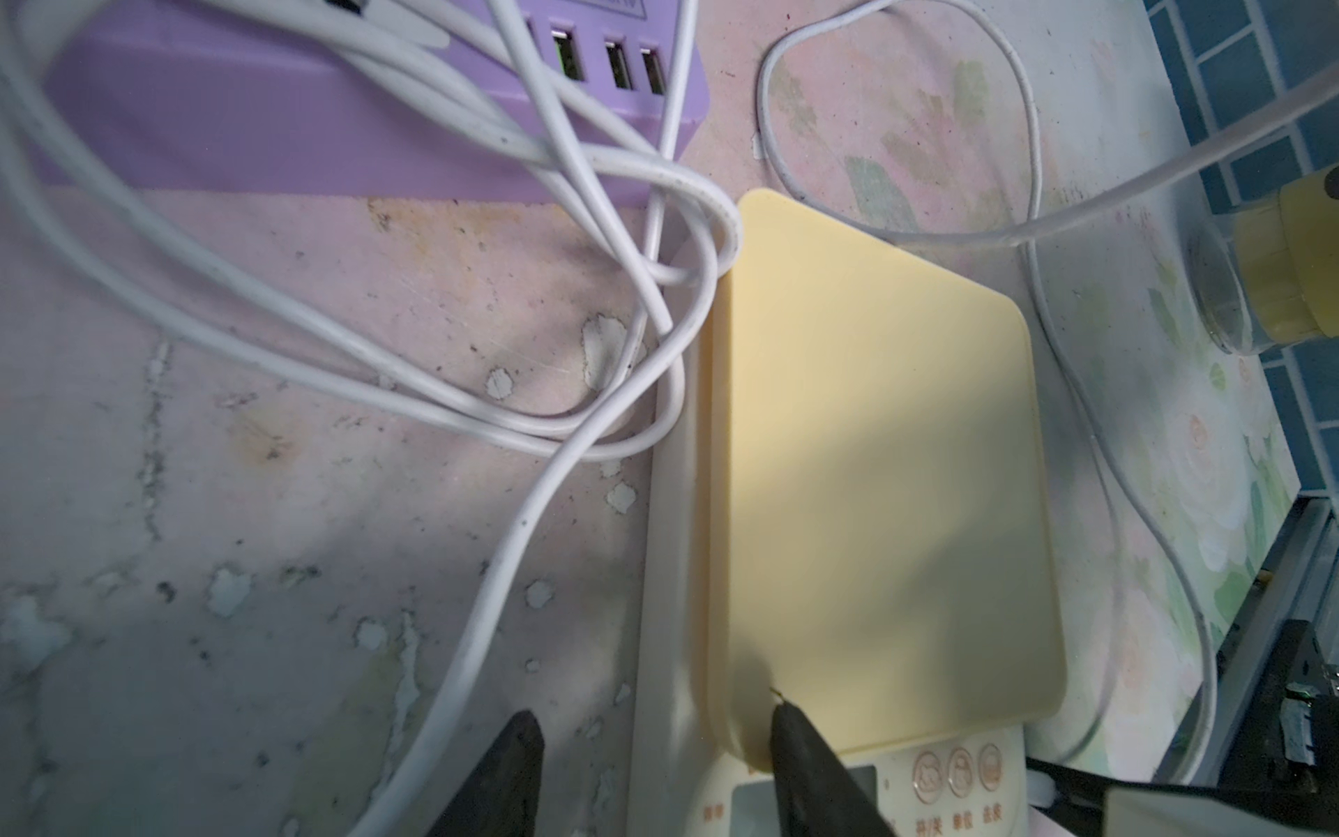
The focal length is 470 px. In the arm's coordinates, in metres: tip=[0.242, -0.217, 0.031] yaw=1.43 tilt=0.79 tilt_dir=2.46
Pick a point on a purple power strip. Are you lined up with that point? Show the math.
Purple power strip: pixel (211, 102)
Going straight down, the gripper lands at: (615, 686)
Gap right in the picture ≈ -0.081 m
Gap up in the picture ≈ 0.099 m
Picture right, in the arm's axes = (cos(yaw), sin(yaw)) = (cos(1.43), sin(1.43)) = (0.140, 0.990)
Picture up, in the arm's axes = (-sin(yaw), cos(yaw)) = (-0.990, 0.140)
Move = gap right * picture right + gap up * picture up = -0.081 * (0.140, 0.990) + 0.099 * (-0.990, 0.140) = (-0.109, -0.066) m
Target = tip + move = (0.242, -0.217) + (-0.109, -0.066) = (0.133, -0.283) m
Distance to move = sqrt((-0.109)^2 + (-0.066)^2) = 0.127 m
Lined up (within 0.02 m)? 0.127 >= 0.02, so no
